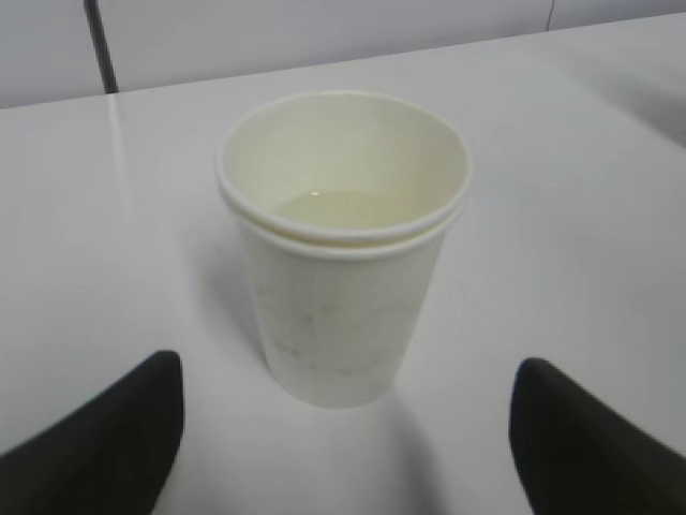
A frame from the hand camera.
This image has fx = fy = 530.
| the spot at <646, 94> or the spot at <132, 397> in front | the spot at <132, 397> |
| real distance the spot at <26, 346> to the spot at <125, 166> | 12 centimeters |
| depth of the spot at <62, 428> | 8 centimeters |
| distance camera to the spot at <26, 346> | 19 centimeters |
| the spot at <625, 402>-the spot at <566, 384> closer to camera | the spot at <566, 384> |
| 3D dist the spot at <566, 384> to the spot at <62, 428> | 9 centimeters |
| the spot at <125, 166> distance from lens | 28 centimeters |
